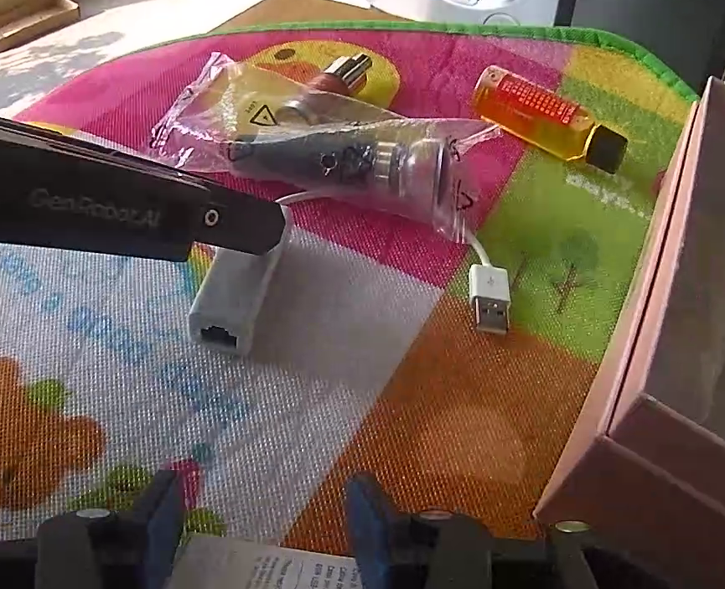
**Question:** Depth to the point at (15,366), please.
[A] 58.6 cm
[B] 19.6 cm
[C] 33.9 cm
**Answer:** B

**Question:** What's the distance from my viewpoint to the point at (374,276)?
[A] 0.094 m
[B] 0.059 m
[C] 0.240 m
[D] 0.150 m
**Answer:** C

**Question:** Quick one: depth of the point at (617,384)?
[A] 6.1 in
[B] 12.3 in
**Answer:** A

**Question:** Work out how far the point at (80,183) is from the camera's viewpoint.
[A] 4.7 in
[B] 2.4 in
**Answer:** A

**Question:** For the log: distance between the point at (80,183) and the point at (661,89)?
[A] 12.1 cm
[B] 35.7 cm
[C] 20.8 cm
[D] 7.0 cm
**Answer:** B

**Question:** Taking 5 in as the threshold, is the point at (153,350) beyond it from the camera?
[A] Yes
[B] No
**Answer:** A

